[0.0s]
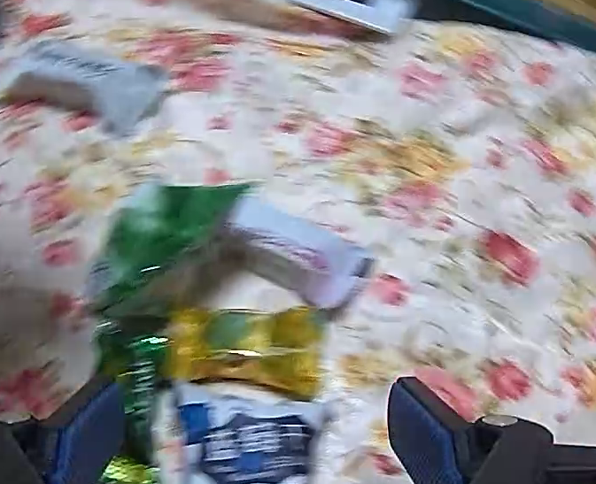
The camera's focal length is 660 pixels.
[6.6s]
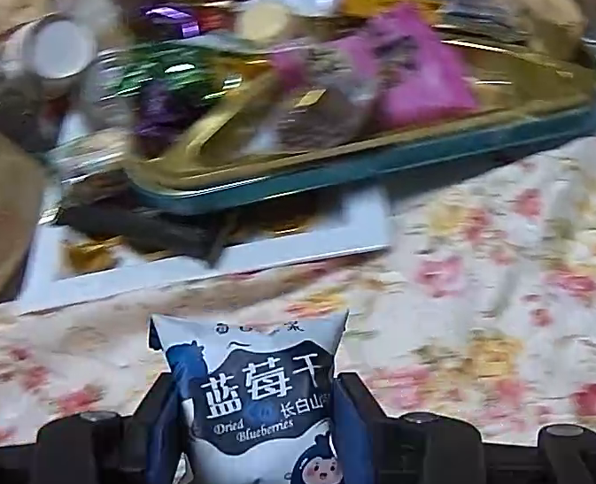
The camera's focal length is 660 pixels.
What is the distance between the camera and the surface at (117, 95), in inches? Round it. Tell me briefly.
About 17 inches from the camera.
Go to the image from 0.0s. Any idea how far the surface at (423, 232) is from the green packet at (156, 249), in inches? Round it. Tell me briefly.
4 inches
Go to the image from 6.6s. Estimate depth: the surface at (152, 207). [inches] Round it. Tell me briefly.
15 inches or so.
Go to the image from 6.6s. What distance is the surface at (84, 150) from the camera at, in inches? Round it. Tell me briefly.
About 16 inches.
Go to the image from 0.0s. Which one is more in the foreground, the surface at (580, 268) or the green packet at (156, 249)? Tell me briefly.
The green packet at (156, 249) is closer to the camera.
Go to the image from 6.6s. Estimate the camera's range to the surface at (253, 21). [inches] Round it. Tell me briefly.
Depth: 15 inches.
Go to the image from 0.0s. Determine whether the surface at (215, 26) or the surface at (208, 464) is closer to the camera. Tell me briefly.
The surface at (208, 464) is closest.
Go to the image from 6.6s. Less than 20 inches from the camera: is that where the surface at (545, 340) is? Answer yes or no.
Yes.
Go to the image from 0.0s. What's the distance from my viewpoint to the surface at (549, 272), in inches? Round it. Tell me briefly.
Depth: 10 inches.
